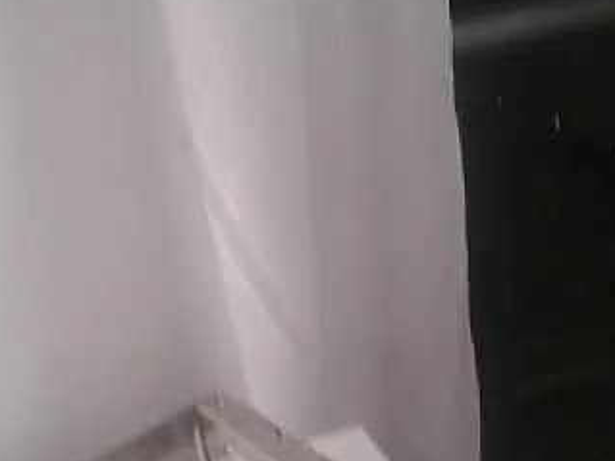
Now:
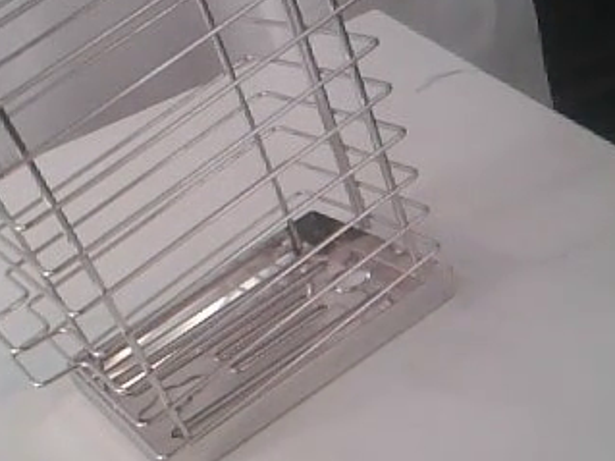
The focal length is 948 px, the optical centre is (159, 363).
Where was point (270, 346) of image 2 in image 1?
out of view
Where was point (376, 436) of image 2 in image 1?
out of view
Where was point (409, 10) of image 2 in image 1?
[387, 417]
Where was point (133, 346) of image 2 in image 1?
out of view
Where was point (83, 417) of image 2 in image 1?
out of view
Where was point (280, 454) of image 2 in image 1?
out of view
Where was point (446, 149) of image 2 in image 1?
out of view
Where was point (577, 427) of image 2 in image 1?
out of view
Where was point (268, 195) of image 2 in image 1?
out of view
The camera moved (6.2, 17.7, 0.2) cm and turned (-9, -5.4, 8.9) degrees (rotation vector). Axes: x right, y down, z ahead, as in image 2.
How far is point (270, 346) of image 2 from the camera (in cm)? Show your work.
Match in image 1: out of view, so can't triangulate
Estimated depth ≈ 44.1 cm
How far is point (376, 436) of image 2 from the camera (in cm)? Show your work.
Match in image 1: out of view, so can't triangulate
Estimated depth ≈ 37.9 cm
